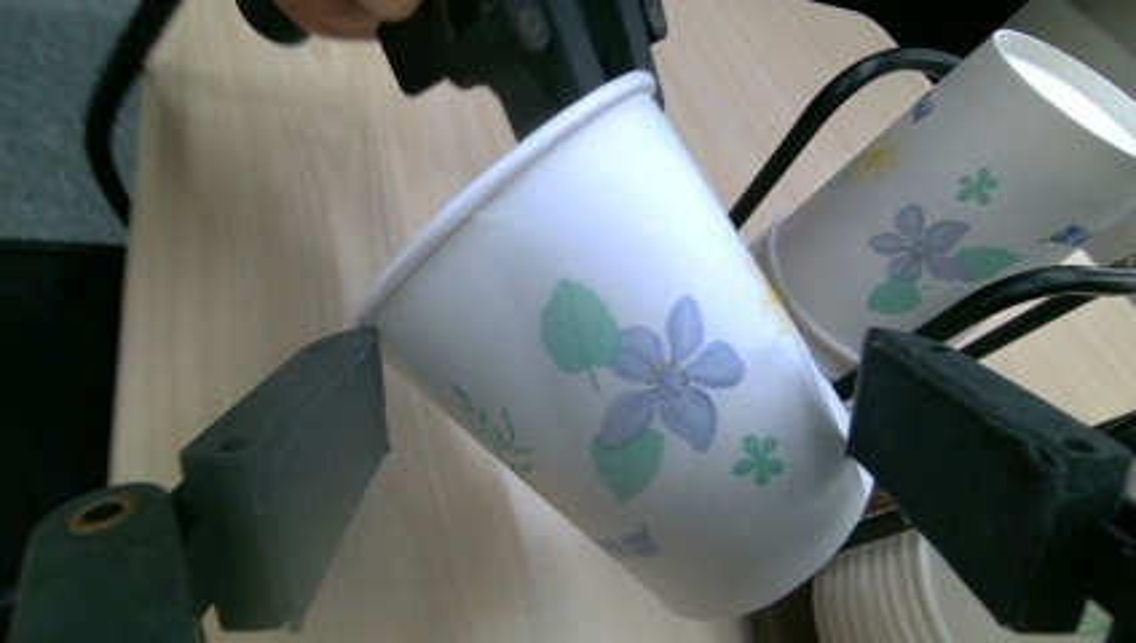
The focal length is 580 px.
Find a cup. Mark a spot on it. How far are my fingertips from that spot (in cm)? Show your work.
Where the fingertips would meet: pixel (612, 365), depth ≈ 11.2 cm
Cup: pixel (574, 309), depth ≈ 9.1 cm
Ahead = object depth − fingertip depth = 9.1 − 11.2 = -2.1 cm
Right of the fingertips ≈ -0.8 cm
Down from the fingertips ≈ -1.0 cm
Straight-line distance = √(ahead² + right² + down²) = √((-2.1)² + (-0.8)² + (-1.0)²) = 2.5 cm
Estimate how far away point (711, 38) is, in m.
0.43
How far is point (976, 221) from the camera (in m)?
0.14
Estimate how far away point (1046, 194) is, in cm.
13.5
